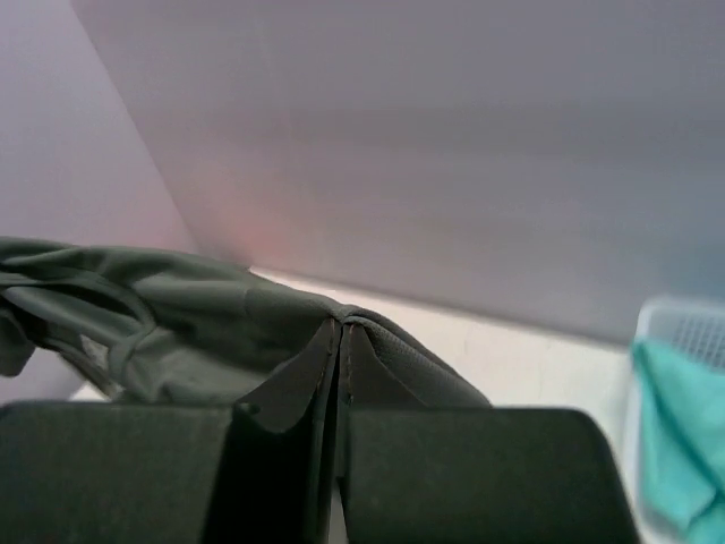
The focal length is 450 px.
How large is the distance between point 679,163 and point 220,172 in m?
0.75

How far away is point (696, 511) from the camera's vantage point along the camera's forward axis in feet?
1.49

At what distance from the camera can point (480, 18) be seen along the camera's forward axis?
1.630 ft

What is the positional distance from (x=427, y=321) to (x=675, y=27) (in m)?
0.53

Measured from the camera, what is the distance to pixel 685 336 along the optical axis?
60.0cm

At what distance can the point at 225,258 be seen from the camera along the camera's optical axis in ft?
3.53

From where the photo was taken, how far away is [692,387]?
481mm

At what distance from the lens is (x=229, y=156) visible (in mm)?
834

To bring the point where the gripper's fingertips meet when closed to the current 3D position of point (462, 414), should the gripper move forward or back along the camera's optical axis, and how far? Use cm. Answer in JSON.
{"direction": "back", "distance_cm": 11.6}

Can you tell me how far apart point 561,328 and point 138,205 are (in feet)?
2.84

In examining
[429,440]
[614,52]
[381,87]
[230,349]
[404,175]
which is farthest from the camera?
[404,175]

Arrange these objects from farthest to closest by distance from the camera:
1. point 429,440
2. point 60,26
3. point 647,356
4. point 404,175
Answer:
1. point 60,26
2. point 404,175
3. point 647,356
4. point 429,440

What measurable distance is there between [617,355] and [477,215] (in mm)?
302

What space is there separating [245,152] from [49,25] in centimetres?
37.8

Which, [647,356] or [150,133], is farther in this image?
[150,133]

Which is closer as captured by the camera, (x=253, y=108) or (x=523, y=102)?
(x=523, y=102)

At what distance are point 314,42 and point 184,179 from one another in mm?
475

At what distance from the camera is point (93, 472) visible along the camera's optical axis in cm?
3.1

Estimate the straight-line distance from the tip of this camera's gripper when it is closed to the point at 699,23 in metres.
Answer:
0.49

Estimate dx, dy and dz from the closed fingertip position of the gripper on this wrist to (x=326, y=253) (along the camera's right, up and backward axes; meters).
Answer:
(-0.066, 0.068, -0.740)

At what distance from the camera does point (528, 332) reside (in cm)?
73.5

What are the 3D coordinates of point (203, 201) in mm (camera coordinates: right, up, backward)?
(-348, 169, -964)

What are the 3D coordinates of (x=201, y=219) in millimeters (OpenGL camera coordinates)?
(-370, 136, -1013)

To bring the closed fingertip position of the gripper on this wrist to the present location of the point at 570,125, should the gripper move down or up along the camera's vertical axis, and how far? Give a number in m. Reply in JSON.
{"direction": "up", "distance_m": 0.201}

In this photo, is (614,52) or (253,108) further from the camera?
(253,108)

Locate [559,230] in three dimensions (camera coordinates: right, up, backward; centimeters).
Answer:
(27.8, 6.8, -62.7)

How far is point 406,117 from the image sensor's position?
61.8 centimetres
